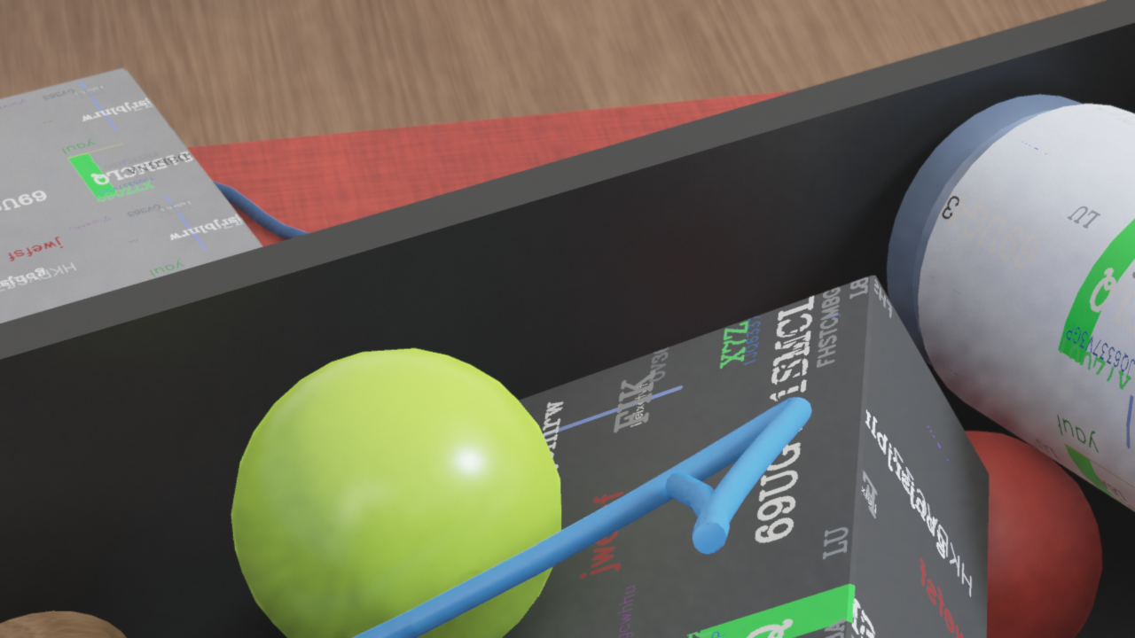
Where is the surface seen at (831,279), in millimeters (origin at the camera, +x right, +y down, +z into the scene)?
(64, -10, 773)

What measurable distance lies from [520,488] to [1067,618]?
0.167 metres

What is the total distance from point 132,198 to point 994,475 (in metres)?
0.262

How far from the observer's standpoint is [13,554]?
0.692 metres

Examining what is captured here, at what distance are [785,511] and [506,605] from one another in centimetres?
5.9

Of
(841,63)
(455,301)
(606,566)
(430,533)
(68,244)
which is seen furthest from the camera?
(841,63)

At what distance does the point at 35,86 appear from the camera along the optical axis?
2.634 m

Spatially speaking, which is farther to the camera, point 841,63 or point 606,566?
point 841,63

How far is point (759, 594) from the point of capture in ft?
2.045

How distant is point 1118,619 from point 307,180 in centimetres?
28.2

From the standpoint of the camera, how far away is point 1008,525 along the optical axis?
0.720m

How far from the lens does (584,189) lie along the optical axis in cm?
71.7

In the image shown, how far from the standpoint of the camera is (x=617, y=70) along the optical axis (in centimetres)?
267.0

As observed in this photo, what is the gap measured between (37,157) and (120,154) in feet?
0.074

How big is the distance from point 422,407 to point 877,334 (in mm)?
111

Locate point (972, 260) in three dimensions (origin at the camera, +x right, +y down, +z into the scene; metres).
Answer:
(0.092, -0.013, 0.729)

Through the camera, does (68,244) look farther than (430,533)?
Yes

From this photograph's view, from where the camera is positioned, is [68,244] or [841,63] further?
[841,63]

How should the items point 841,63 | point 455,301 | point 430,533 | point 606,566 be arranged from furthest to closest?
point 841,63 > point 455,301 > point 606,566 > point 430,533

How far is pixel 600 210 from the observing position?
72.3cm

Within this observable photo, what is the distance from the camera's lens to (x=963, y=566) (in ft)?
2.231

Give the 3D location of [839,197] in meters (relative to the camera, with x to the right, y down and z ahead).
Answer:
(0.064, -0.029, 0.759)

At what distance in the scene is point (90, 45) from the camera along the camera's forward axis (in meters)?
2.686
